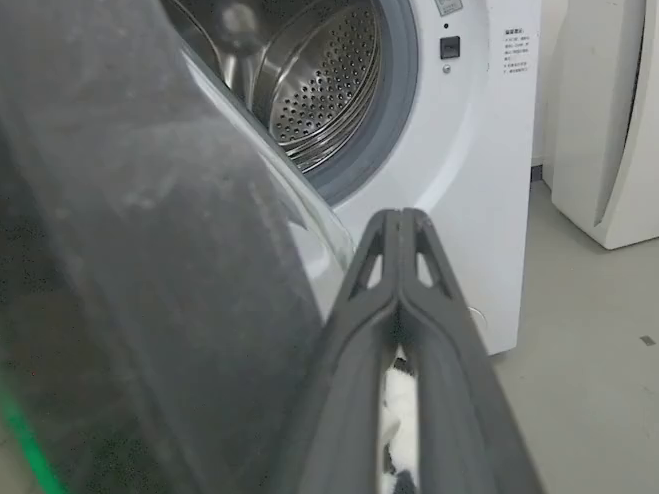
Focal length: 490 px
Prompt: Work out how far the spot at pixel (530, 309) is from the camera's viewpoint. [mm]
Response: It's 819 mm away.

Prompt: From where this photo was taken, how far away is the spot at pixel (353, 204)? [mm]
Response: 558 mm or so.

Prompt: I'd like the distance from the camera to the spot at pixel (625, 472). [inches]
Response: Estimated at 22.4 in.

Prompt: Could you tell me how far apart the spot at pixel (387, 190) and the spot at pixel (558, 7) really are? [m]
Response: Straight line: 0.711 m.

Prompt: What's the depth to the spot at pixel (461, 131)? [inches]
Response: The depth is 20.7 in.

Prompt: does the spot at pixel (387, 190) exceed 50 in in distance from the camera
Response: No.

